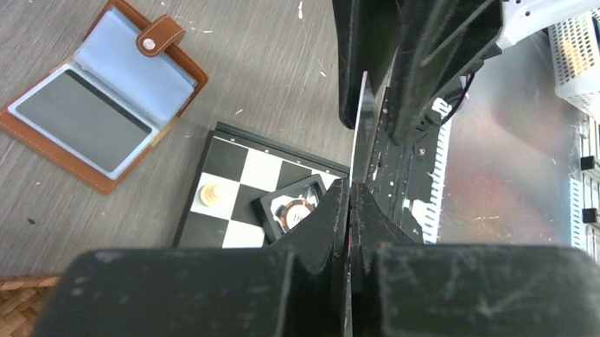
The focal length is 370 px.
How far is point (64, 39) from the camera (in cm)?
33.7
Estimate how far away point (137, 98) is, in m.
0.342
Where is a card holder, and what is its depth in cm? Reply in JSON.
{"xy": [153, 79], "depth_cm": 33.2}
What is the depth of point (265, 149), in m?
0.377
